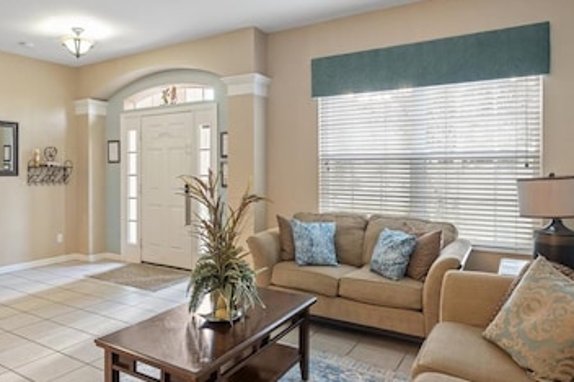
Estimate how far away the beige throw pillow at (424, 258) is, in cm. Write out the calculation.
Opposite edges: (432, 230), (416, 281)
Real span ≈ 40.4 cm
Apparent span = √((432 − 416)² + (281 − 230)²) = 53 px
Focal length ≈ 430 px
Depth = focal length × real span ÷ apparent span = 430 × 40.4 ÷ 53 = 327.8 cm
